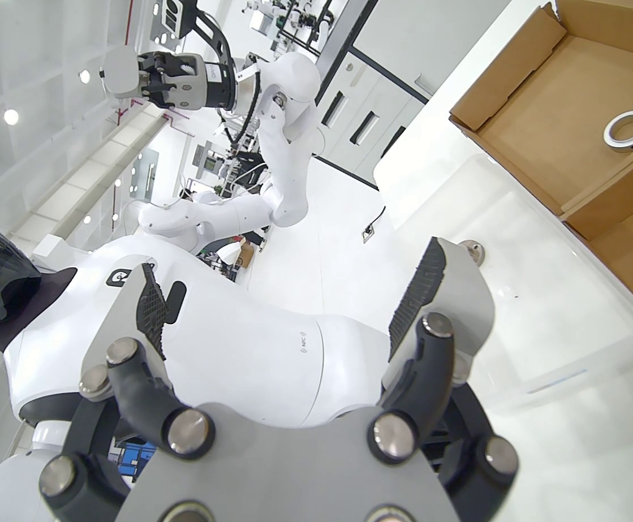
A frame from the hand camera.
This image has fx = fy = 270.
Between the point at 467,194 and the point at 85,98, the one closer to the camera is the point at 467,194.
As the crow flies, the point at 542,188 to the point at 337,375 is 16.7 in.
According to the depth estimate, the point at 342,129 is 35.2 in from the camera.
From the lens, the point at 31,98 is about 119.4 in away.
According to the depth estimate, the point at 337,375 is 18.4 in from the camera.
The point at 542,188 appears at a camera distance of 15.4 in.
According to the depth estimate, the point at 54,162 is 146.0 in from the camera.
